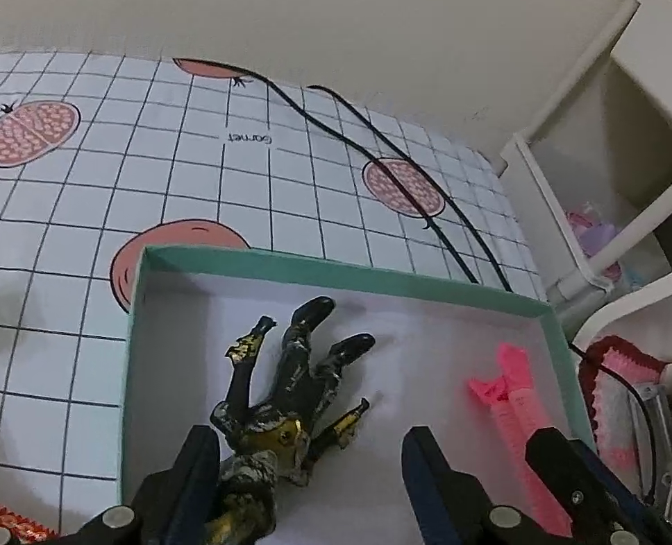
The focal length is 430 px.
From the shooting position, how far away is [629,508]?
118 mm

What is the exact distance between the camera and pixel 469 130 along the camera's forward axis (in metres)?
0.462

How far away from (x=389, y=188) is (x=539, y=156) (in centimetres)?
31.4

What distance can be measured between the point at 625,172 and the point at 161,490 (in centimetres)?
68.7

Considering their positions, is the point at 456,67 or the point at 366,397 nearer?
the point at 366,397

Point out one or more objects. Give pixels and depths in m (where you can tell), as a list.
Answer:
- gridded fruit-print cloth (32, 212): 0.175 m
- black-and-gold figurine (286, 413): 0.133 m
- black cable (379, 163)
- teal-rimmed box (338, 271): 0.189 m

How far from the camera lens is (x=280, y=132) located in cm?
28.4

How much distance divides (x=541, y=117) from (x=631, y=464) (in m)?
0.380

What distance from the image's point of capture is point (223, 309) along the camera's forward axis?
0.594 ft

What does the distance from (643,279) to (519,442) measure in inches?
17.69

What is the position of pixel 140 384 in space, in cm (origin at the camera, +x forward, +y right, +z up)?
(14.5, -7.4, -4.1)

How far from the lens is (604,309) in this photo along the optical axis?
26.5 centimetres

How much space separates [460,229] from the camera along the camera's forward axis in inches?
11.90

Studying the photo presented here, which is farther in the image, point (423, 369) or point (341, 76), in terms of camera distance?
point (341, 76)

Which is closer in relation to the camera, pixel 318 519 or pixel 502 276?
pixel 318 519

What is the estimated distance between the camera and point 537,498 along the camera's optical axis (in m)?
0.162

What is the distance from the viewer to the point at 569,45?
36.6cm

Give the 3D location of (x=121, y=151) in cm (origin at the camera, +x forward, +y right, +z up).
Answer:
(22.0, -12.2, 7.4)
